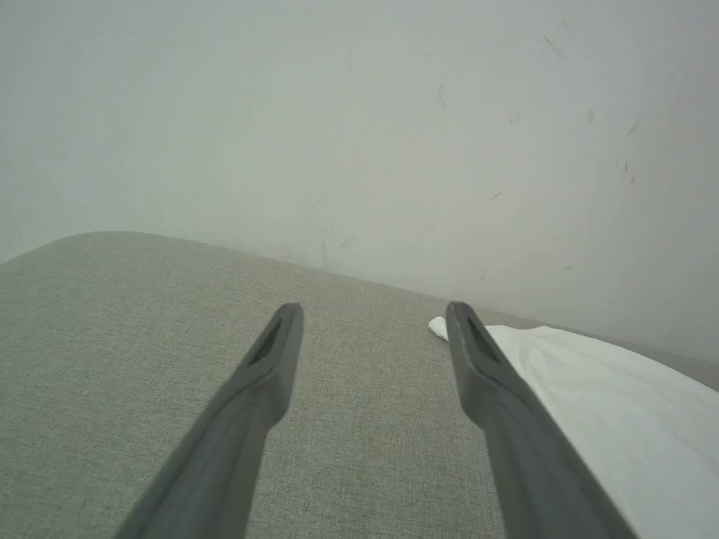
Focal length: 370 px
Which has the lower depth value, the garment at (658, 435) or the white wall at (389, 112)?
The garment
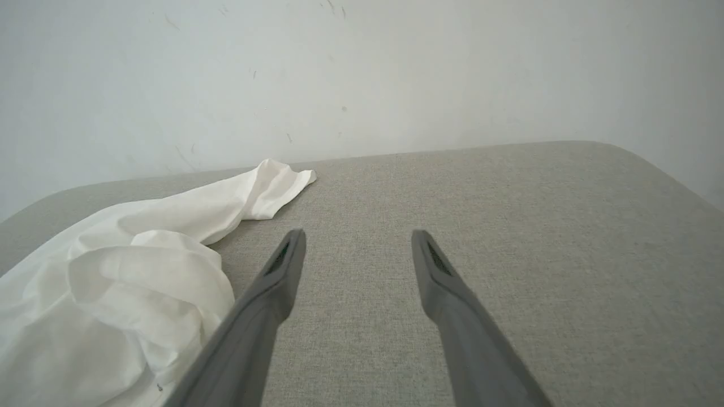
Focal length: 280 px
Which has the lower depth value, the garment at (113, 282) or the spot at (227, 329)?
The spot at (227, 329)
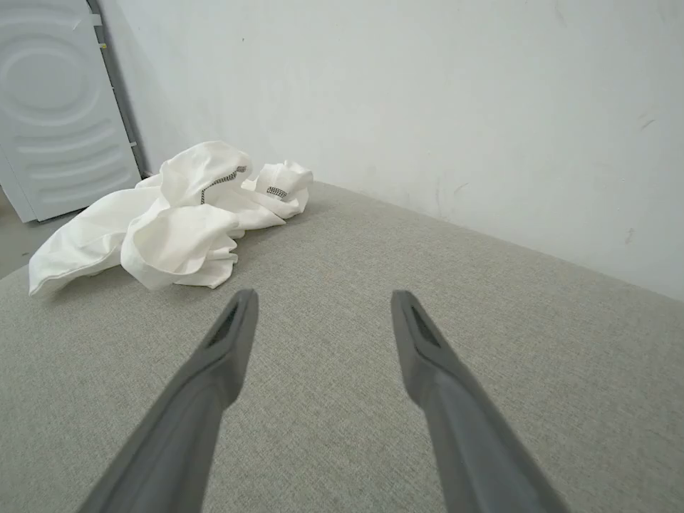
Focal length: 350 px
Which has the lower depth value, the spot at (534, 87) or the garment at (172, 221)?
The garment at (172, 221)
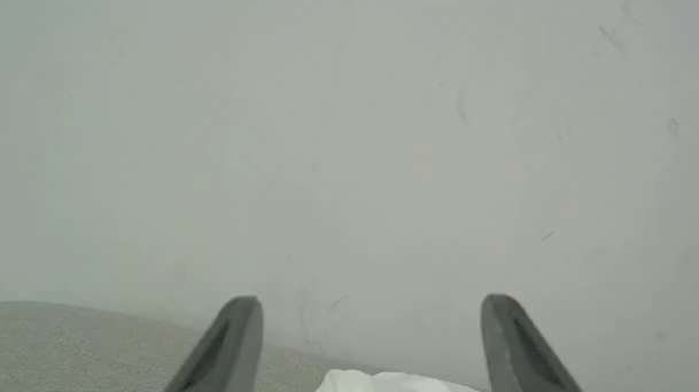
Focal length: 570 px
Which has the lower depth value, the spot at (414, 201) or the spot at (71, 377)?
The spot at (71, 377)
